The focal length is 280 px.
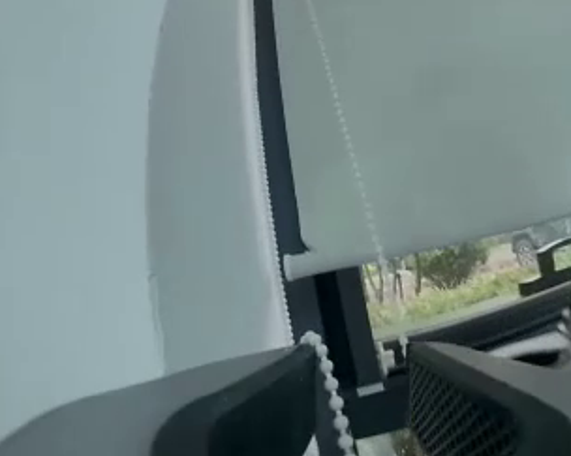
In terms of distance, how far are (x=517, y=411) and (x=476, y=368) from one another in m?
0.020

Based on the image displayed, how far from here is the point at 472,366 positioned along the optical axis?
5.9 centimetres

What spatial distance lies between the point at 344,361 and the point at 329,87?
1.056ft

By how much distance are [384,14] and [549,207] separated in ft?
1.015

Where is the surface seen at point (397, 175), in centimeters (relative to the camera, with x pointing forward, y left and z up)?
(26.0, -10.9, 5.2)

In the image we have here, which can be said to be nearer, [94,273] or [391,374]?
[94,273]

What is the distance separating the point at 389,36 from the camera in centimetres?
28.1

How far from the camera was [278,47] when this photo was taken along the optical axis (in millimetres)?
309

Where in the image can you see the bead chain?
(342, 436)

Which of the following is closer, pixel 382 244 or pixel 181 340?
pixel 181 340

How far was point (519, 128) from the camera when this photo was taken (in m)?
0.235

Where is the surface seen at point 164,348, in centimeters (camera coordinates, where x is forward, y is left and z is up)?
(8.8, 3.9, -3.8)

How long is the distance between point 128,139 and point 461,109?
305 millimetres

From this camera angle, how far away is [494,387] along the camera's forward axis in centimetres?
4.8

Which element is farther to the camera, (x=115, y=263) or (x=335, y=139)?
(x=335, y=139)

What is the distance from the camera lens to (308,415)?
92mm

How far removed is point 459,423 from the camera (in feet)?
0.189

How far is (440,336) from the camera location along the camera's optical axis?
1.012 feet
